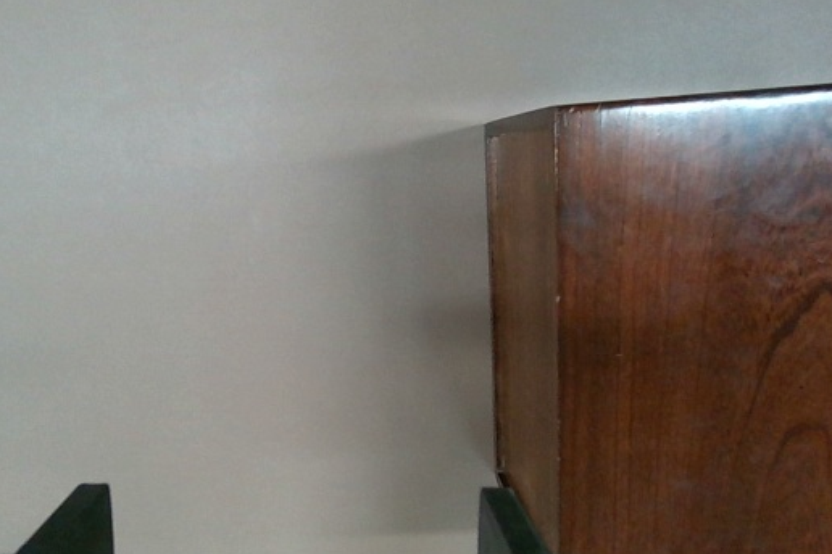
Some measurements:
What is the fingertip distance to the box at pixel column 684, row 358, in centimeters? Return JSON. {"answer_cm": 31.6}
